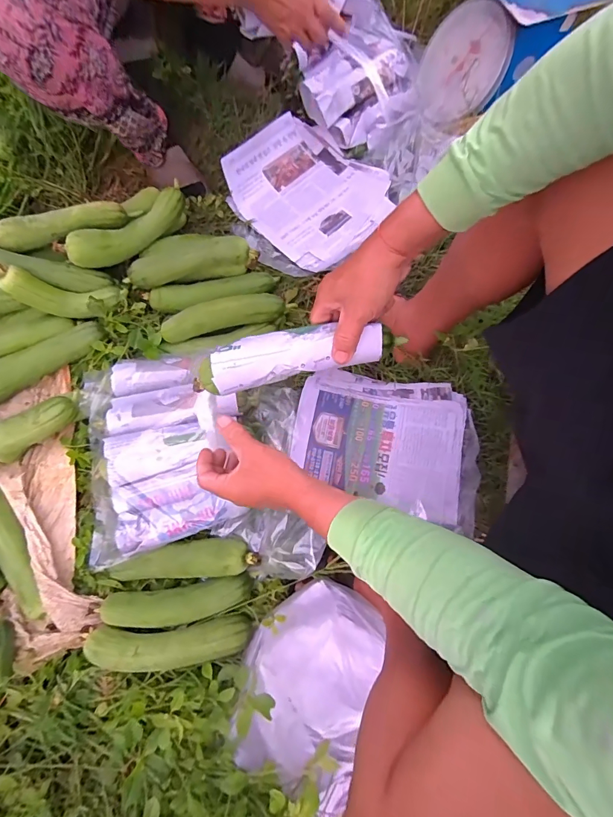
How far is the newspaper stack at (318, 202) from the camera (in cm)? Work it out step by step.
Endpoints: (248, 139), (364, 241)
True span ≈ 31.3 cm
Span in the image = √((364 - 248)² + (241 - 139)²) = 154 px
Focal length ≈ 390 px
Depth = focal length · true span / span in the image = 390 · 31.3 / 154 = 79.3 cm
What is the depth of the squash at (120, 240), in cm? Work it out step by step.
Endpoints: (67, 258), (185, 202)
True span ≈ 25.4 cm
Span in the image = √((185 - 67)² + (258 - 202)²) = 131 px
Depth = focal length · true span / span in the image = 390 · 25.4 / 131 = 75.6 cm
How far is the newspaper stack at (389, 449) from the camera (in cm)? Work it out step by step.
Endpoints: (292, 438), (462, 460)
True span ≈ 29.8 cm
Span in the image = √((462 - 292)² + (460 - 438)²) = 171 px
Depth = focal length · true span / span in the image = 390 · 29.8 / 171 = 68.0 cm
